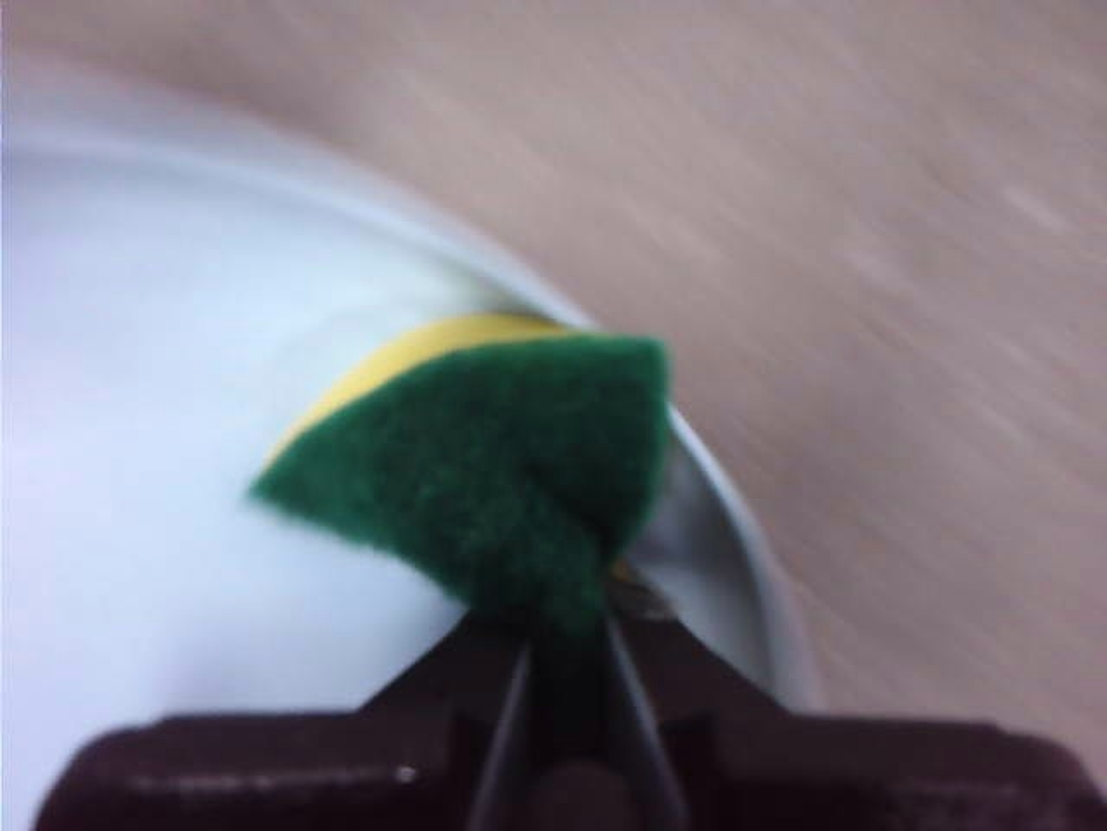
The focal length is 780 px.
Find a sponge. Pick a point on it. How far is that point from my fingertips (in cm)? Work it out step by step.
Where the fingertips would meet: pixel (566, 564), depth ≈ 13.4 cm
Sponge: pixel (497, 466), depth ≈ 10.5 cm
Forward = object depth - fingertip depth = 10.5 - 13.4 = -2.9 cm
Right of the fingertips ≈ -0.9 cm
Down from the fingertips ≈ -1.9 cm
Total distance = √(forward² + right² + down²) = √((-2.9)² + (-0.9)² + (-1.9)²) = 3.6 cm
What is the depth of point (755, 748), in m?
0.056
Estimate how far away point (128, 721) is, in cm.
23.5
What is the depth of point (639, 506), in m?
0.110
